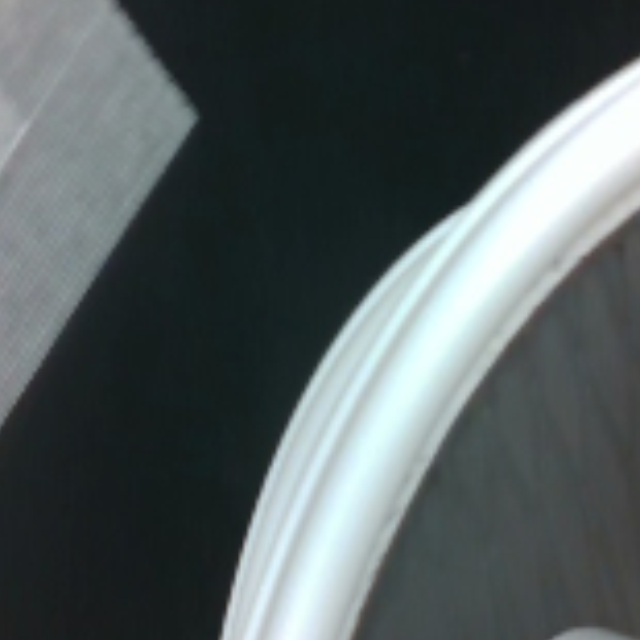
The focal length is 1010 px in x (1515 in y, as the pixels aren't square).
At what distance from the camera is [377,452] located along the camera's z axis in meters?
0.191

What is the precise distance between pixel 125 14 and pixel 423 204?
0.391 ft

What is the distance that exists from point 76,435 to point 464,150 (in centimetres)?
15.8

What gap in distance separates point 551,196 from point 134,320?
0.677 ft

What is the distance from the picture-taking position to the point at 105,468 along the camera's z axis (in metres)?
0.363

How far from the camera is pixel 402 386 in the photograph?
19.1 cm

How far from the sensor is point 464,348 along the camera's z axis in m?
0.192

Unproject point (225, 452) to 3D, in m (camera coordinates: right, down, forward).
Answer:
(-0.034, 0.032, 0.366)

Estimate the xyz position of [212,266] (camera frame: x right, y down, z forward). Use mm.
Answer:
(-39, -13, 370)

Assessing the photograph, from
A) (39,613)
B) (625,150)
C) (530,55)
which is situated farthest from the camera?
(530,55)

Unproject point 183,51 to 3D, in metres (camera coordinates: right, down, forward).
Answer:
(-0.050, -0.066, 0.374)

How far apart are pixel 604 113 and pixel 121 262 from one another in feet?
0.703

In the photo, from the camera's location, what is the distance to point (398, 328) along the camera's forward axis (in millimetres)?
198

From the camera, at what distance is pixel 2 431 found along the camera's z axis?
361 millimetres

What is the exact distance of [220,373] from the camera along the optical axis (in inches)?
14.48

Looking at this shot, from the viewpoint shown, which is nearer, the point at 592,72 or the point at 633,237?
the point at 633,237

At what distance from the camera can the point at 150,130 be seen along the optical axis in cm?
37.1

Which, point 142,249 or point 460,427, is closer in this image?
point 460,427

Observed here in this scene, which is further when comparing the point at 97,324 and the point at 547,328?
the point at 97,324

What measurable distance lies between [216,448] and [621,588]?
0.191 meters

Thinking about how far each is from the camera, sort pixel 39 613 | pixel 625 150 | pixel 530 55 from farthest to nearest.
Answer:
pixel 530 55 > pixel 39 613 > pixel 625 150

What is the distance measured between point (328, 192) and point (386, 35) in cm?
4.6

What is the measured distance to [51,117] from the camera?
369 mm
